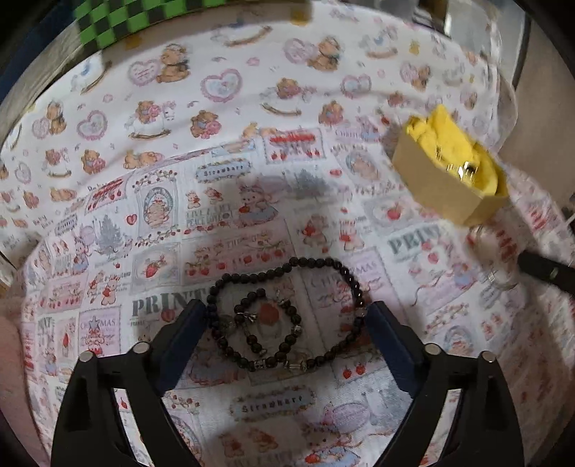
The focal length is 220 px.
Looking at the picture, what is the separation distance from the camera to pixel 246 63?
13.8 centimetres

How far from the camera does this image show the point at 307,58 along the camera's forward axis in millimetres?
145

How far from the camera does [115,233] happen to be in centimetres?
14.3

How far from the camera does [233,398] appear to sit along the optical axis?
9.1 cm

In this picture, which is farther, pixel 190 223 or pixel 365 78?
pixel 365 78

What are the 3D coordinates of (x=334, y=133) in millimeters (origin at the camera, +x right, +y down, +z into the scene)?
(44, -102, 186)

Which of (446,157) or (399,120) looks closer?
(446,157)

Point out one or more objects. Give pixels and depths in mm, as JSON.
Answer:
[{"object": "printed cloth", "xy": [216, 108], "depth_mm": 169}]

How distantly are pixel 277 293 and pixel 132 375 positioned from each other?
0.291ft

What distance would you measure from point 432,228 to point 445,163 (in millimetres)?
87

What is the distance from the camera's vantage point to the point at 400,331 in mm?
77

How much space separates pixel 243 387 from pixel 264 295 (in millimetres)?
54

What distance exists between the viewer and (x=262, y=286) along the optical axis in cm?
12.6

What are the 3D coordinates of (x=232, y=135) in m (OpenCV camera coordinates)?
(-0.056, -0.109, 0.202)

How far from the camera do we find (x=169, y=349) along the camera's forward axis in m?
0.068

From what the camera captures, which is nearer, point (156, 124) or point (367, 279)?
point (367, 279)

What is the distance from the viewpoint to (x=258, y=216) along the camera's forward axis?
0.503 ft

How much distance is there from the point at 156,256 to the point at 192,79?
0.485 ft
